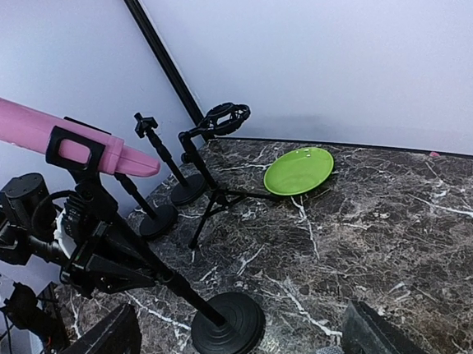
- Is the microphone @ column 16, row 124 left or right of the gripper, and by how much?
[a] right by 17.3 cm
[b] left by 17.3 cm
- [b] left by 17.3 cm
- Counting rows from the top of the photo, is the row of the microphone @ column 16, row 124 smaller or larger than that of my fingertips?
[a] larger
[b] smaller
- [b] smaller
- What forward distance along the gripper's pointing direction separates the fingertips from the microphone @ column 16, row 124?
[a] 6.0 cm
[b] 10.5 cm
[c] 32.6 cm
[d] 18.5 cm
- [b] 10.5 cm
